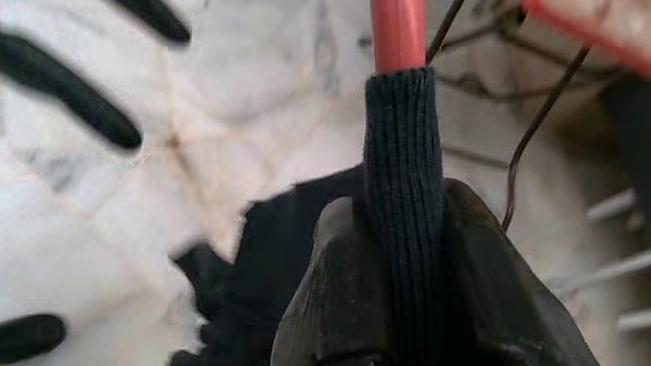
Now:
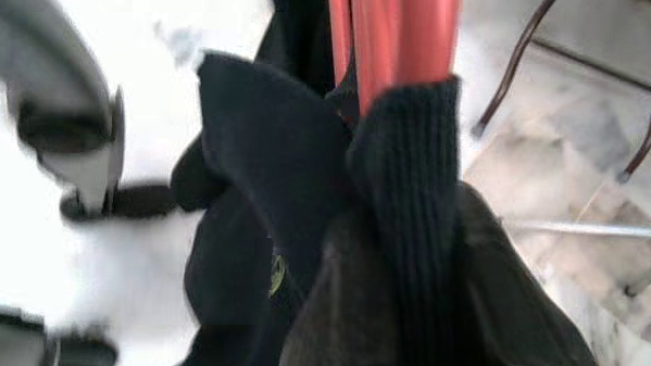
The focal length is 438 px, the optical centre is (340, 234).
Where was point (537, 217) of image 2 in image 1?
hidden
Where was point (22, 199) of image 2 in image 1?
out of view
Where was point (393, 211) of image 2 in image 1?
on the gripper
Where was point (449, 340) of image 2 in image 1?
on the gripper
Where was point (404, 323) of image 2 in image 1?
on the gripper
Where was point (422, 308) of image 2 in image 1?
on the gripper
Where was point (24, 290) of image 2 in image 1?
out of view
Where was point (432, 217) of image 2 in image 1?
on the gripper
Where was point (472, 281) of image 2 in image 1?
on the gripper
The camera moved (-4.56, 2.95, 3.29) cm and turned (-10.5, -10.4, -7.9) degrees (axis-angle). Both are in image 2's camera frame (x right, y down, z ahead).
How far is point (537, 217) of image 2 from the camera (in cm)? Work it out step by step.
In image 1: hidden, so can't triangulate
Depth ≈ 102.1 cm
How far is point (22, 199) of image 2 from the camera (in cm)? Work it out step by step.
In image 1: out of view, so can't triangulate
Depth ≈ 71.0 cm
